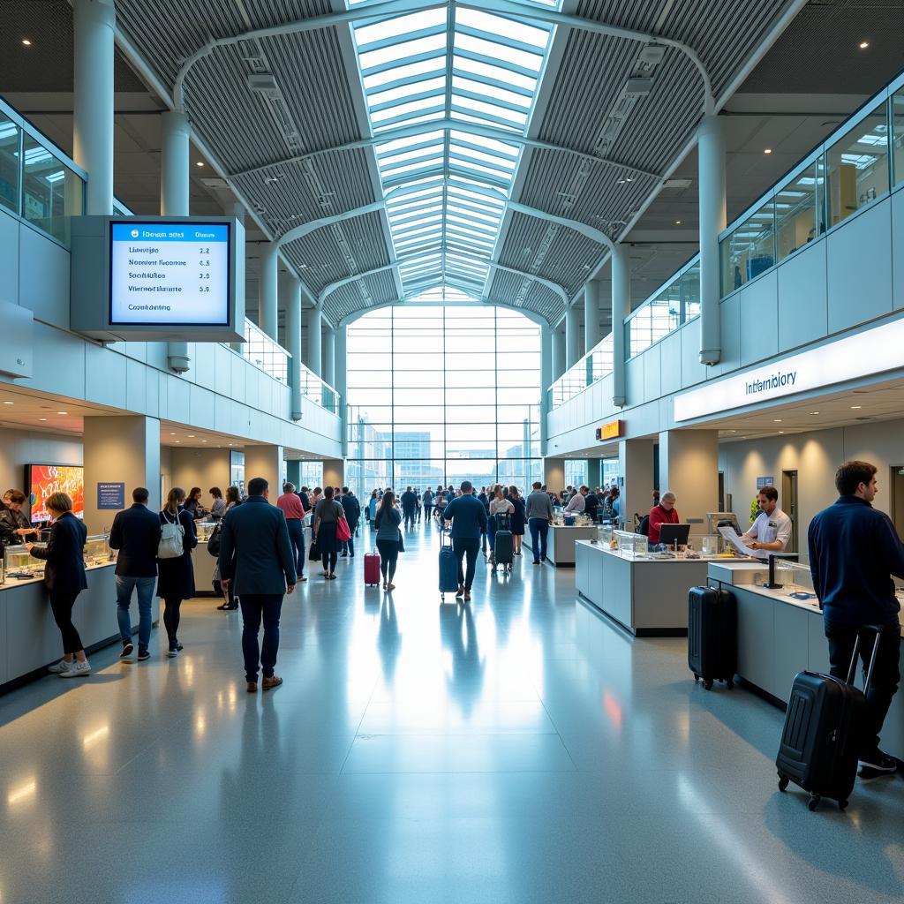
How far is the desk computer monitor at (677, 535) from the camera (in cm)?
996.1
